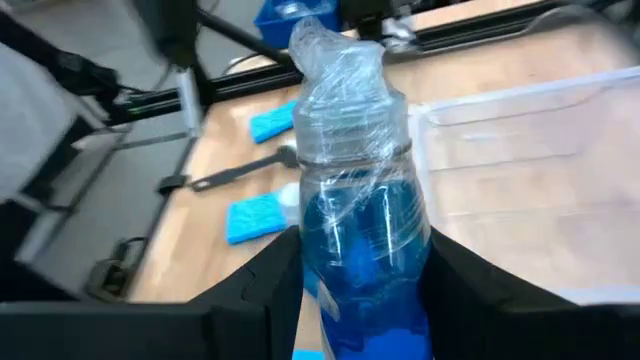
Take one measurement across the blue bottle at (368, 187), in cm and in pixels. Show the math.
Physical size ≈ 3.2 cm
Edge pixels: (299, 192), (420, 185)
Apparent size = sqrt((420 - 299)^2 + (192 - 185)^2) = 121 px
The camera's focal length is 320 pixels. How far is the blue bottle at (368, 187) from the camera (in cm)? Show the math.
Depth = focal length * physical size / apparent size = 320 * 3.2 / 121 = 8.5 cm
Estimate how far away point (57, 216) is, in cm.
201.9
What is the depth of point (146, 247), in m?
0.490
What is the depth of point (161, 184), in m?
0.574
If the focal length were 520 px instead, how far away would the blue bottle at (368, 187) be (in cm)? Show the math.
Depth = focal length * physical size / apparent size = 520 * 3.2 / 121 = 13.8 cm
